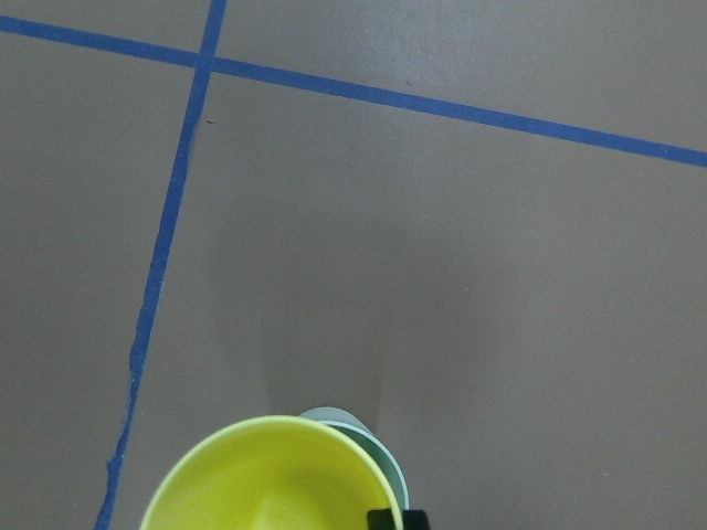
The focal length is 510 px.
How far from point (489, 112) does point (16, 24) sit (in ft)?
1.033

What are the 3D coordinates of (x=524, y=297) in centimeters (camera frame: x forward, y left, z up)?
(33.1, -11.1, -2.2)

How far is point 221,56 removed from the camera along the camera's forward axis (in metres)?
0.333

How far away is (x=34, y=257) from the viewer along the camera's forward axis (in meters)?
0.318

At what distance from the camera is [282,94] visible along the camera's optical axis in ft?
1.093

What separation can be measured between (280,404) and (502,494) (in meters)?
0.151

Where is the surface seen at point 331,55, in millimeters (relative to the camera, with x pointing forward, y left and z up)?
(337, 14, 137)

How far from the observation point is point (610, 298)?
0.334 meters

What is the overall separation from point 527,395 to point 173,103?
0.296 m

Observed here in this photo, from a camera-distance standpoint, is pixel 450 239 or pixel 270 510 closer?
pixel 270 510

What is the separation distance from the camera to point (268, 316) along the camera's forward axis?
1.057 feet

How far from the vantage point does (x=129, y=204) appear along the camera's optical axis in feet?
1.060

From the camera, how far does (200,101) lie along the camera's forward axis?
0.330 meters

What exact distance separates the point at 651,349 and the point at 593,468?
0.086 meters

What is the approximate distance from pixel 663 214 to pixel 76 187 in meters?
0.383

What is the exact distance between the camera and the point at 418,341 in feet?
1.068

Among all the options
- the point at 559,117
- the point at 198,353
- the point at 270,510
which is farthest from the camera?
the point at 559,117

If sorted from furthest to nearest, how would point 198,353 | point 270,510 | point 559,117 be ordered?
point 559,117 > point 198,353 > point 270,510

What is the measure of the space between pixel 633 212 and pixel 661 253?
0.033 m

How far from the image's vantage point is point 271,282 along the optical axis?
32.4 centimetres

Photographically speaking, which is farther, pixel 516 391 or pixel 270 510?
pixel 516 391

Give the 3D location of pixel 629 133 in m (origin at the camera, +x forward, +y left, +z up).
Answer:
(0.343, -0.186, 0.088)

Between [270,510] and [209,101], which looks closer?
[270,510]
